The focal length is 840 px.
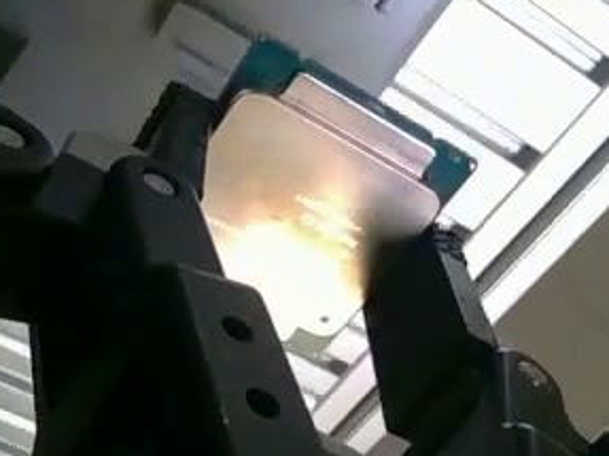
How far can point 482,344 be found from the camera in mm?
124

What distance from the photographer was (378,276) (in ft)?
0.50

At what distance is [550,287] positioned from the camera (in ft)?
4.45

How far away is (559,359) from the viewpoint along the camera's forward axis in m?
1.44

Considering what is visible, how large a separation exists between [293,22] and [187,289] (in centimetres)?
19.5

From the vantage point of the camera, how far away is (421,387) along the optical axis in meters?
0.13

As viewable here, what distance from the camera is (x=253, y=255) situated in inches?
5.88

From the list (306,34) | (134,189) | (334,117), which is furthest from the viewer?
(306,34)

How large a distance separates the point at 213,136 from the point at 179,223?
0.120ft

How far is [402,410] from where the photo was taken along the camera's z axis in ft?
0.43

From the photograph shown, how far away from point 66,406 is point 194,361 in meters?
0.02

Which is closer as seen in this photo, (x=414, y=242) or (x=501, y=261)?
(x=414, y=242)

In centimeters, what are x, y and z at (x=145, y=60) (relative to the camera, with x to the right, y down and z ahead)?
(-5.2, -5.5, 27.4)

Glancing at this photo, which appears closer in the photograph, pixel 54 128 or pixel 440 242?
pixel 440 242

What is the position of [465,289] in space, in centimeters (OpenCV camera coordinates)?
(2.6, 1.0, 13.9)

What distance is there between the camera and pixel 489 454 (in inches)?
4.00

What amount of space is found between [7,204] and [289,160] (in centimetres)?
5.0

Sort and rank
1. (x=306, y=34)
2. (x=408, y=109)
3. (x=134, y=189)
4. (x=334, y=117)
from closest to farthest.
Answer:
(x=134, y=189), (x=334, y=117), (x=306, y=34), (x=408, y=109)

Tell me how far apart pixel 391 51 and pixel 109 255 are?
0.19 meters

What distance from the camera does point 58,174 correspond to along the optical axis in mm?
110

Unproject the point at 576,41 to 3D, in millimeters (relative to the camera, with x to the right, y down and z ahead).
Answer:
(92, -63, 285)

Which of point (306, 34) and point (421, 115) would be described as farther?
point (421, 115)

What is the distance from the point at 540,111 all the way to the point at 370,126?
178 millimetres
